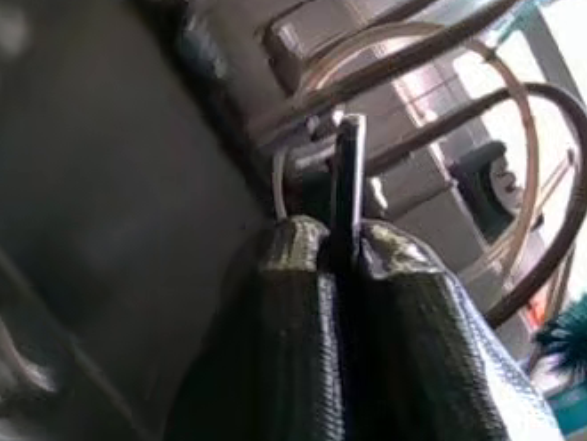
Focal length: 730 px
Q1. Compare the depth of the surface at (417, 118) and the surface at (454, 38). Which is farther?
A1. surface at (417, 118)

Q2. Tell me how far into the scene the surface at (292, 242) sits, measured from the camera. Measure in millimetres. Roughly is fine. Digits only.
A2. 85

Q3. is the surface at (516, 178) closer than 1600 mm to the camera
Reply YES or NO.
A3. YES

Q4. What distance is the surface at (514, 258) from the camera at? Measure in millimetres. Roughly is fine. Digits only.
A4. 577

